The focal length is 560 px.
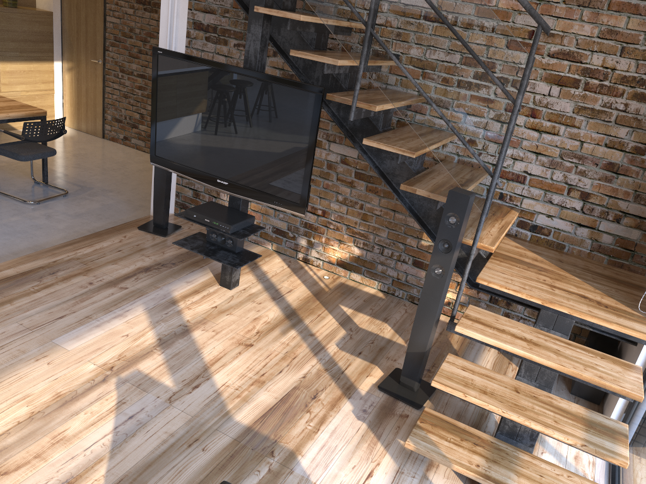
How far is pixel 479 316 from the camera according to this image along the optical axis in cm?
298

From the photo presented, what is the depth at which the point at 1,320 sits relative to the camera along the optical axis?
10.4ft

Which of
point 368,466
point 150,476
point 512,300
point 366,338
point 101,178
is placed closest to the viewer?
point 150,476

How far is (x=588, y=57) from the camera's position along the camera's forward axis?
3244 millimetres

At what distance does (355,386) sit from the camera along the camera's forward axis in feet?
10.4

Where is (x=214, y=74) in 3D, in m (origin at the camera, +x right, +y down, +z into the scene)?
(-0.64, -1.04, 3.30)

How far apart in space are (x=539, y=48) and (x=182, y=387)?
2.82 metres

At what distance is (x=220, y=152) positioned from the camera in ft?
11.3

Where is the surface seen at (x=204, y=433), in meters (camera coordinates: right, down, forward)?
(-0.56, 0.86, 2.62)

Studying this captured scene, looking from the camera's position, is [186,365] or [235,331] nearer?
[186,365]

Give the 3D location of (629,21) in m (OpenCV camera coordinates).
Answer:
(1.70, -1.28, 3.11)

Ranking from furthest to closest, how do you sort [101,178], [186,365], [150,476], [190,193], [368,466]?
[101,178] → [190,193] → [186,365] → [368,466] → [150,476]

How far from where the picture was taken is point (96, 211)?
530 centimetres

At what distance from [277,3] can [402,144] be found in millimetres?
1236

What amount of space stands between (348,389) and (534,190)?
5.73 feet

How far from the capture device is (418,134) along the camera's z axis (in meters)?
2.84

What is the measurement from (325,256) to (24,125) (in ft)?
9.52

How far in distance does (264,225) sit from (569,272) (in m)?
2.38

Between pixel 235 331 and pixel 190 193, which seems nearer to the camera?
pixel 235 331

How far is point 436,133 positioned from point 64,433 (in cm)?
224

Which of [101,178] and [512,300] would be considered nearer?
[512,300]

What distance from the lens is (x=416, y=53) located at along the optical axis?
273 centimetres

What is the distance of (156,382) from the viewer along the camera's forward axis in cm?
290
